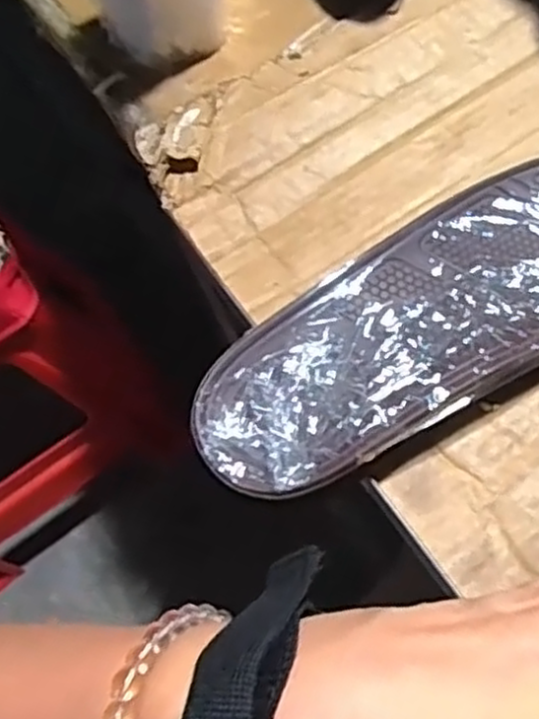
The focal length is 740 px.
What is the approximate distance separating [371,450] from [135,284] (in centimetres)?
86.1

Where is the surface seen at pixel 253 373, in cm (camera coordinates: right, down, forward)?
(-0.4, 0.6, 32.9)

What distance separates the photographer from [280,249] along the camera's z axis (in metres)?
0.384

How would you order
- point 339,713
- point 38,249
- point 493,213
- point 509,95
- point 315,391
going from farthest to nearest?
1. point 38,249
2. point 509,95
3. point 493,213
4. point 315,391
5. point 339,713

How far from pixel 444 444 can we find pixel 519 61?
0.765 feet

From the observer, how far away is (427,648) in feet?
0.663

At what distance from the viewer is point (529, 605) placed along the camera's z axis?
0.220m

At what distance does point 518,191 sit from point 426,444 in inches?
5.47

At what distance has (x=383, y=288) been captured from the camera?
33.6cm

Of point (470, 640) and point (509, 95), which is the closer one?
point (470, 640)

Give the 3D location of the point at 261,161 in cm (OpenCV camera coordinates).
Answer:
(-0.1, -10.6, 39.8)

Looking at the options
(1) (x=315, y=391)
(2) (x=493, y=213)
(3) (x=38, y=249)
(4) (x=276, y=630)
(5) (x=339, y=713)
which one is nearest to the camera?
(5) (x=339, y=713)

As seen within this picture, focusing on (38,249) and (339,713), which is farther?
(38,249)

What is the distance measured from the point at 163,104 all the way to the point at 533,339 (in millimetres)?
239

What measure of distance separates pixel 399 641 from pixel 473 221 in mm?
222

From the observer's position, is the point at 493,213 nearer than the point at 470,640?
No

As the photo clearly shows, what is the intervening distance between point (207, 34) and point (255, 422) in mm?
237

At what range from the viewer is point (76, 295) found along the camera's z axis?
1.093m

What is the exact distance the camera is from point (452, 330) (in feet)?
1.049

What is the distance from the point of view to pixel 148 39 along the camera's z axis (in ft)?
1.366

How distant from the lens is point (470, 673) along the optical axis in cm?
19.3

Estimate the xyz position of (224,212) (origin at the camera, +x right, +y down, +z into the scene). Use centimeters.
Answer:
(-2.1, -7.8, 39.8)

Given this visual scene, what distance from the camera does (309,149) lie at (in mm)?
400
